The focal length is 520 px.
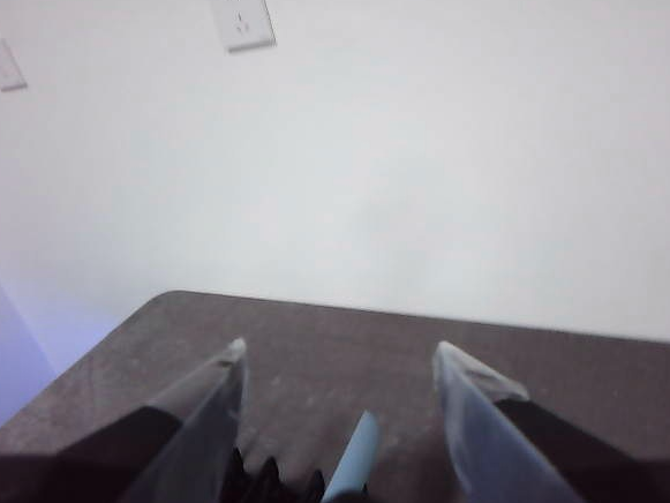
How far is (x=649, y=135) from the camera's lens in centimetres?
60.4

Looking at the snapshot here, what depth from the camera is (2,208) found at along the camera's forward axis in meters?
1.23

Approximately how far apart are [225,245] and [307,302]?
0.633 feet

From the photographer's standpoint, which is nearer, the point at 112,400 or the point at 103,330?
the point at 112,400

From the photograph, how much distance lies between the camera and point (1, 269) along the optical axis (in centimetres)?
138.8

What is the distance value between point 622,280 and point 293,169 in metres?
0.51

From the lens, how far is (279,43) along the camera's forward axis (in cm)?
73.5

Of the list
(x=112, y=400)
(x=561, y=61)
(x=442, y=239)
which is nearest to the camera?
(x=561, y=61)

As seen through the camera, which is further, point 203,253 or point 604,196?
point 203,253

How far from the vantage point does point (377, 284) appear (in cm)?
90.3

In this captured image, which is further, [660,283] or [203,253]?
[203,253]

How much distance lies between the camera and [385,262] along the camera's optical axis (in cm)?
87.1

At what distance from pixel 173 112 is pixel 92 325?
2.418 ft

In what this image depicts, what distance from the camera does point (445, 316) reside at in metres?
0.88

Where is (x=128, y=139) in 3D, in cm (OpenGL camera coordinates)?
(-37.3, 20.3, -95.2)

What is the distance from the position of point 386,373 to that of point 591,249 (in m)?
0.34

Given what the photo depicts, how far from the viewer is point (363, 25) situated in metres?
0.67

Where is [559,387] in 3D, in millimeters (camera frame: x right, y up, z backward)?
(303, -183, -698)

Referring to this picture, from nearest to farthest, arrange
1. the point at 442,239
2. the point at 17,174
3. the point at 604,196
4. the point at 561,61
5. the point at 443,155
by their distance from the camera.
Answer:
1. the point at 561,61
2. the point at 604,196
3. the point at 443,155
4. the point at 442,239
5. the point at 17,174

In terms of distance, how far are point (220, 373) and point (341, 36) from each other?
66.2cm

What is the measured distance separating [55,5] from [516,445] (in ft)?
3.29

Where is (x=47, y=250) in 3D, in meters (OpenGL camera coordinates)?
(-0.680, 0.001, -1.249)

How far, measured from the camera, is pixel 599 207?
67.5 cm
